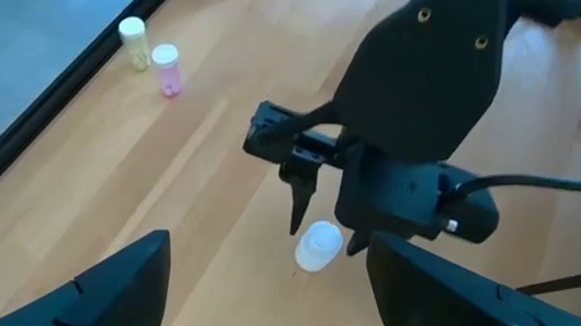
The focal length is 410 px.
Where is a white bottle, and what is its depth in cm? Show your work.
Pixel: (317, 246)
Edge pixels: (301, 235), (335, 258)
Apparent span = sqrt((335 - 301)^2 + (258 - 235)^2) = 41 px
Physical span: about 3.5 cm
Distance = focal length * physical span / apparent span = 410 * 3.5 / 41 = 35.0 cm
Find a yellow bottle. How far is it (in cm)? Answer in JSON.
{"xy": [133, 42], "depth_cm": 45.9}
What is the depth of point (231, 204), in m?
0.431
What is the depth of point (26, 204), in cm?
42.7
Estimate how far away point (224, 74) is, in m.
0.504
